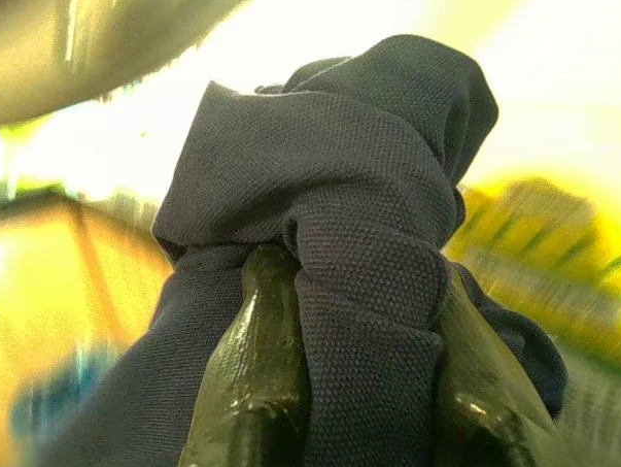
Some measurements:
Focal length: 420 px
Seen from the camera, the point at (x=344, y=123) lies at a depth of 74 mm.
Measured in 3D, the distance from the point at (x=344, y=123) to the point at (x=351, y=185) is 12 mm.
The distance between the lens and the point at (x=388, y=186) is 68 mm.
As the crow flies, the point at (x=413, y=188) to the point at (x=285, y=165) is 23 mm.
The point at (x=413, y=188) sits 71 mm from the camera.
